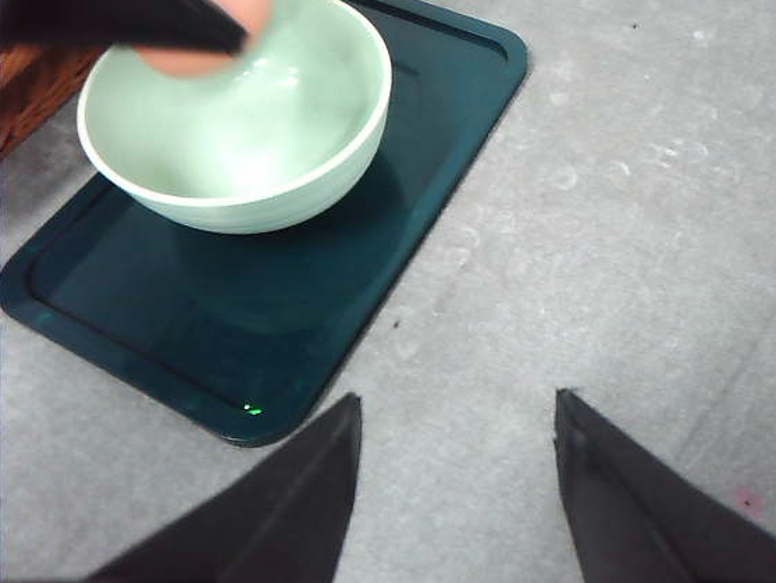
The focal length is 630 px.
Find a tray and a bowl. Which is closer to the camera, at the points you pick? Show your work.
Tray: pixel (235, 329), depth ≈ 27.8 cm
Bowl: pixel (246, 148), depth ≈ 32.0 cm
Compare the depths: 27.8 < 32.0
Closer: tray
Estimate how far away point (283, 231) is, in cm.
30.5
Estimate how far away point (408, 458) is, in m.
0.252
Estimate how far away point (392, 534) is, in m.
0.238
